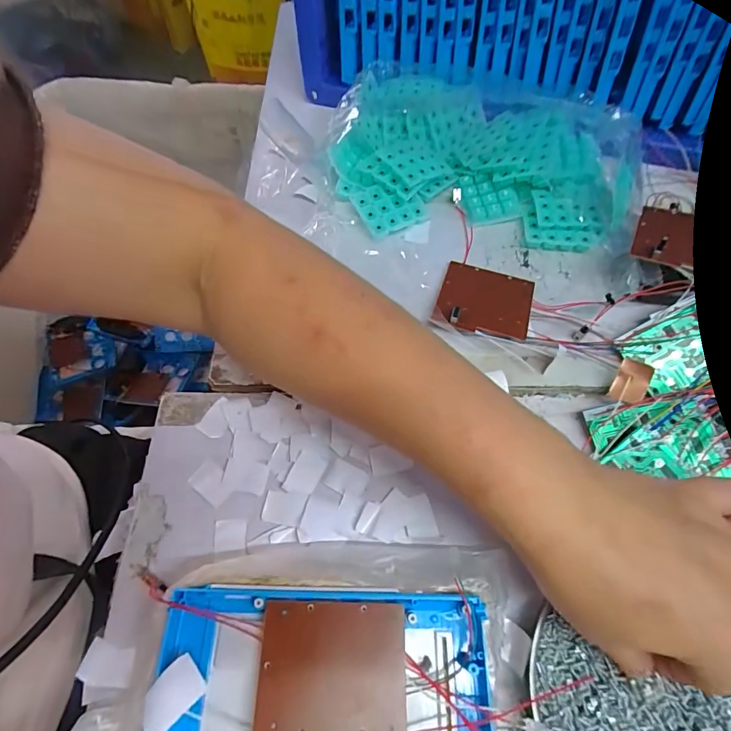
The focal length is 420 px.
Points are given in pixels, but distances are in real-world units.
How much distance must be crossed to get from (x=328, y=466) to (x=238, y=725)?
14.2 cm

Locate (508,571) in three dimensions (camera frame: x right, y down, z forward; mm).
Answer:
(84, 121, 245)

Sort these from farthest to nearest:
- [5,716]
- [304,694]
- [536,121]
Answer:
1. [536,121]
2. [5,716]
3. [304,694]

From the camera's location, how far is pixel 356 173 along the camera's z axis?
39.1 cm

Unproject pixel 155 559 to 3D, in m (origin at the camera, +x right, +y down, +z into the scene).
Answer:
(-0.135, 0.124, 0.268)

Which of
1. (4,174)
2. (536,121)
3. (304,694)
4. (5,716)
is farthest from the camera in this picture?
(536,121)

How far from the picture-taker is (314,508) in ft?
0.91

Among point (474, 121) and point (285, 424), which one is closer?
point (285, 424)

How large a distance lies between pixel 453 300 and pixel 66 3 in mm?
2104

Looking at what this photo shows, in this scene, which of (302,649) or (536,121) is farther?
(536,121)

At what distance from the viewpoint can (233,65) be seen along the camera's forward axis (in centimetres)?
137.3

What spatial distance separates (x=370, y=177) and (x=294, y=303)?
23.3 centimetres

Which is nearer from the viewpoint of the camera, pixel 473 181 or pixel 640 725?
pixel 640 725

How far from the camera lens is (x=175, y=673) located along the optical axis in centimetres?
19.8

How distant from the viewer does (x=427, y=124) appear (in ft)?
1.31

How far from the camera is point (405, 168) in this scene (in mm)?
374

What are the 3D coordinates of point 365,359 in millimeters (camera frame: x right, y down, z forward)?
(0, -3, 192)

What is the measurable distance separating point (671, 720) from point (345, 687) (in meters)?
0.17

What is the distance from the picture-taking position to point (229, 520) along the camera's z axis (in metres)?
0.28

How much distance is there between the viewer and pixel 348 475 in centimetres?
29.0

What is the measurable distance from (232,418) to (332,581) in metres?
0.14

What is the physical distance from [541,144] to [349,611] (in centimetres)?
39.4

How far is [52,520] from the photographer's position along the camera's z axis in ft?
0.99
